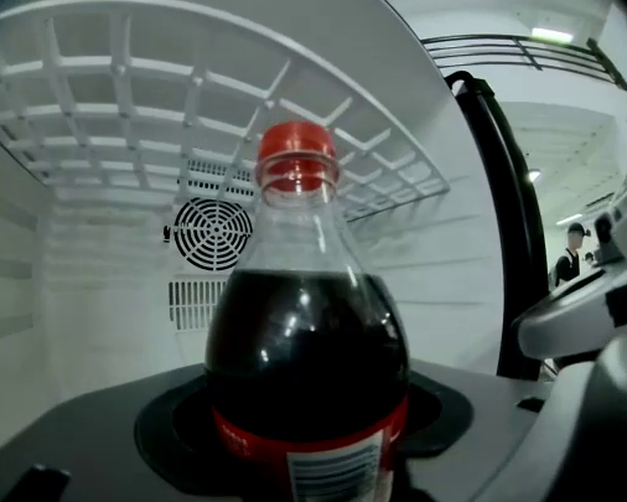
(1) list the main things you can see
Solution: Soda bottle, white wire rack, round fan grille, slotted vents, black railing, person in background
(2) hey which is further back, pixel column 363, row 171 or pixel column 447, row 258
Use a full sentence.
Solution: Looking at pixel column 363, row 171 and pixel column 447, row 258, the one further back is pixel column 363, row 171.
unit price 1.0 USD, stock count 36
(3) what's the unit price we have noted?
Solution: 1.0 USD
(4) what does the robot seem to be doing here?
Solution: Moving a drink into or out of a fridge
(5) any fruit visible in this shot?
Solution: No, there's no fruit in view.
(6) The round fan grille @ column 213, row 233 — depth? (Unit: centimetres) No need to be exact. Use a full sentence.
Solution: The distance between the camera and the round fan grille @ column 213, row 233 comes out to 17 cm.
